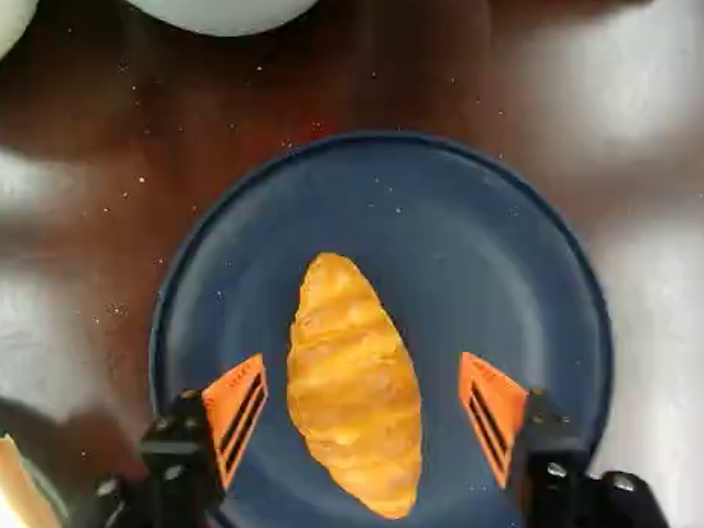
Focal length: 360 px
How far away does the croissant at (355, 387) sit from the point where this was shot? About 16.4 centimetres from the camera.
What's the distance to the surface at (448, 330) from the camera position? That's 20.8 centimetres.
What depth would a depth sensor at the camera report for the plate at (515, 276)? Approximately 21.0 centimetres.
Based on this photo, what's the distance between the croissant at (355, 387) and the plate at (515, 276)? Close to 11.7 centimetres.
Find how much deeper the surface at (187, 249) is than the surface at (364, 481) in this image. 3.6 centimetres, approximately.
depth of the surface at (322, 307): Approximately 17.8 centimetres.
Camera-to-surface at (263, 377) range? Roughly 18.9 centimetres.
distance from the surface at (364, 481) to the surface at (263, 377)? Best guess: 7.5 centimetres.
